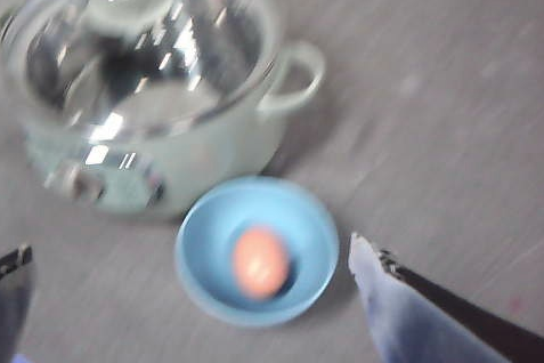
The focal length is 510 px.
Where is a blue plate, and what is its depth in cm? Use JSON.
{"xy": [244, 202], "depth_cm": 42.1}
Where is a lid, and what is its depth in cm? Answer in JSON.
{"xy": [148, 13], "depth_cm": 39.3}
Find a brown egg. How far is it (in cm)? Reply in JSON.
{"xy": [260, 253], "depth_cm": 39.8}
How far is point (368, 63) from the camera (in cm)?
56.0
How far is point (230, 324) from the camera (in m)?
0.41
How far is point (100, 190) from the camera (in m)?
0.40
